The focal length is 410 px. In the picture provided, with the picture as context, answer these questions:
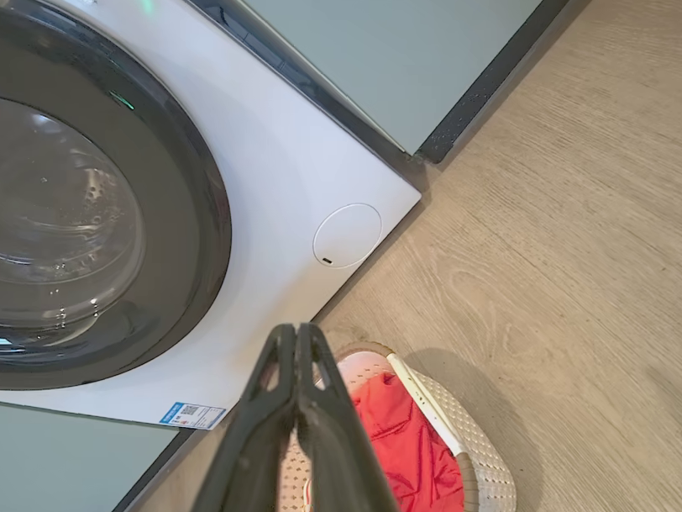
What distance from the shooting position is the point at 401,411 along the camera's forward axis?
1.557 ft

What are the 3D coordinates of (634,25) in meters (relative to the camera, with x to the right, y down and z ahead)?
(0.376, -0.296, 0.568)

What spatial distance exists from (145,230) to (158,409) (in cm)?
38.1

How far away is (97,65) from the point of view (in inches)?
13.93

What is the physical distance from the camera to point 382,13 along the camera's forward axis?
482 mm

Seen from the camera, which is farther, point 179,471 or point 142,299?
point 179,471

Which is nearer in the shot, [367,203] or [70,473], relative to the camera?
[367,203]

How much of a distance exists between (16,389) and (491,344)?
0.631 meters

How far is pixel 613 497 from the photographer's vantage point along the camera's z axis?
390 mm

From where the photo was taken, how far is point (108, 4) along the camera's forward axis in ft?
1.177

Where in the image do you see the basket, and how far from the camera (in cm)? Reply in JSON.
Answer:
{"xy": [490, 478], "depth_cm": 35.6}

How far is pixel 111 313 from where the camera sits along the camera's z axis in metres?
0.529

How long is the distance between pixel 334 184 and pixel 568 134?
30.8cm

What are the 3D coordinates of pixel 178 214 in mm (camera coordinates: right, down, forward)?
(-191, -48, 469)

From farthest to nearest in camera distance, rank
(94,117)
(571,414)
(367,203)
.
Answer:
1. (367,203)
2. (571,414)
3. (94,117)

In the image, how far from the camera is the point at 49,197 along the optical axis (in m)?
0.450

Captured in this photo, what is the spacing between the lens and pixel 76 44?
33.9 centimetres

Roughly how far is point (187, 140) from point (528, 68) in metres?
0.502
